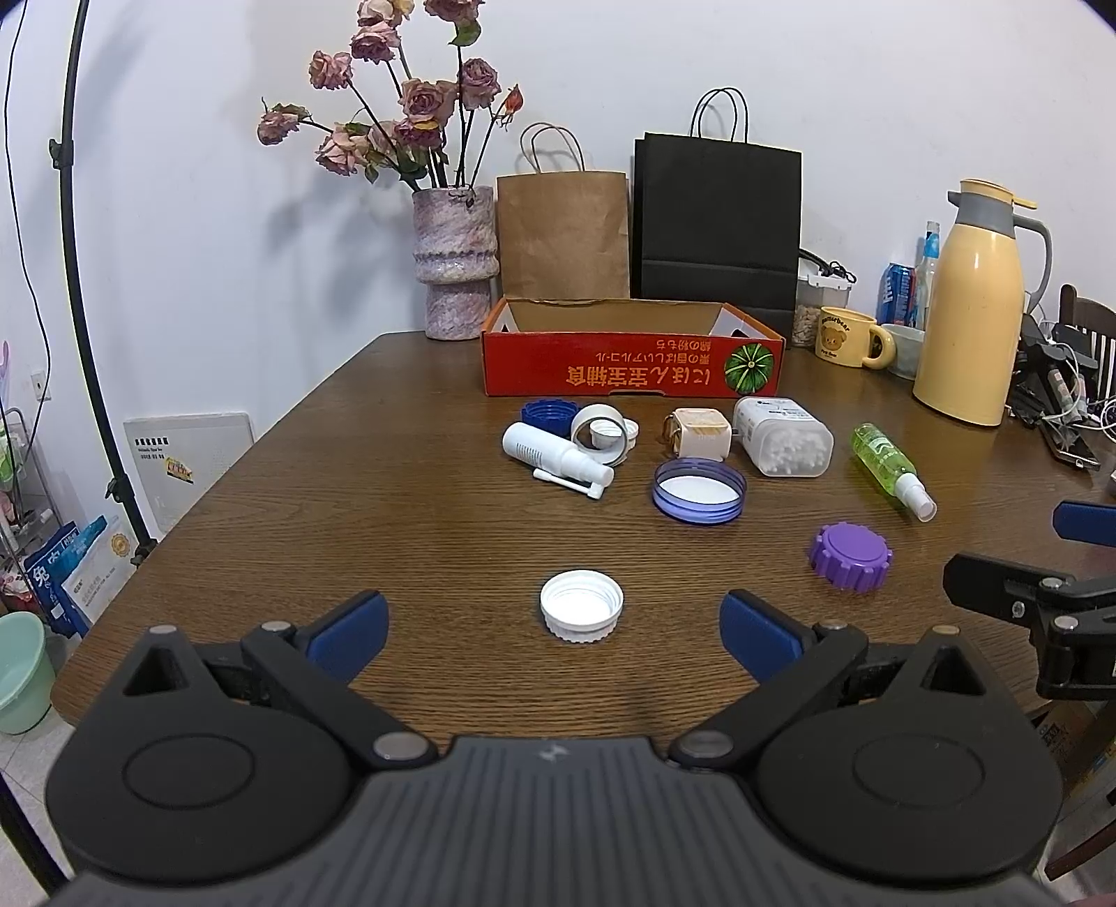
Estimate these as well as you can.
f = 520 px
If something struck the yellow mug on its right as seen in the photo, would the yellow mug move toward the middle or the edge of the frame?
the middle
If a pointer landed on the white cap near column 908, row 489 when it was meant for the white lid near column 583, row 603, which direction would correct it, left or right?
left
